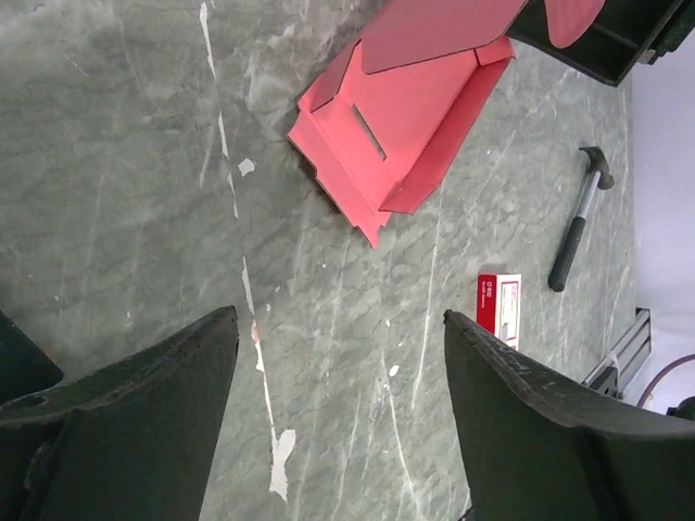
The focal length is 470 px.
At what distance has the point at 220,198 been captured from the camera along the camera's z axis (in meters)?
0.188

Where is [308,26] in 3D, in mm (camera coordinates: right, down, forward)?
(-18, -108, 216)

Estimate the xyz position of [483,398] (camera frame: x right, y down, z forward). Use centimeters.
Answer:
(2.9, 3.0, 10.0)

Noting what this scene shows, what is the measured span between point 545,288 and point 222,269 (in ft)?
1.058

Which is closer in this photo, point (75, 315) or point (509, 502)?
point (509, 502)

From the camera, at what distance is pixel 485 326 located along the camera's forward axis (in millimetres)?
327

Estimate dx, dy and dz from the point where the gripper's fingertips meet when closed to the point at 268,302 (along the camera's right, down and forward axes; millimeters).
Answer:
(-32, 0, 57)

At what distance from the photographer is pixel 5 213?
0.140 metres

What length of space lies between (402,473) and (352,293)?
0.120 m

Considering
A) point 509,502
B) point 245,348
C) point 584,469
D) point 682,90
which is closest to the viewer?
point 584,469

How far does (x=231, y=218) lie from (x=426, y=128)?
5.64 inches

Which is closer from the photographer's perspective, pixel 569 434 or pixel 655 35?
pixel 569 434

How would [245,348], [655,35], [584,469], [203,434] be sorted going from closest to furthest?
[584,469]
[203,434]
[245,348]
[655,35]

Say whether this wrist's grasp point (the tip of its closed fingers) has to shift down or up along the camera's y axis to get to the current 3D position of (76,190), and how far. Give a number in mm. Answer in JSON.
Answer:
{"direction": "up", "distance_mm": 41}

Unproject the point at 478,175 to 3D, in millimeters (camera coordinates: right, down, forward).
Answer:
(92, -60, 326)

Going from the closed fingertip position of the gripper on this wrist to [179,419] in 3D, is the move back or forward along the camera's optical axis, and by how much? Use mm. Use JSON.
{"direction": "back", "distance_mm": 49}

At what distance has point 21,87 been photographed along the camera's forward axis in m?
0.141

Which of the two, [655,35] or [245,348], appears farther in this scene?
[655,35]

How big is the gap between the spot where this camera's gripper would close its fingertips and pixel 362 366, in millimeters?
108

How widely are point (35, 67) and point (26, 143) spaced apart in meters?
0.023

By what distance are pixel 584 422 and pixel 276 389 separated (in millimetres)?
166

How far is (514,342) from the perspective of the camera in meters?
0.344

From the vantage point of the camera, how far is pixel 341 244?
0.236 metres

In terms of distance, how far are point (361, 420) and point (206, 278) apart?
0.121 metres

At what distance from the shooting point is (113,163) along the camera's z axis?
0.160 metres

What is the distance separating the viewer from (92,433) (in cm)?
6.8

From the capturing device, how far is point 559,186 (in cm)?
42.9
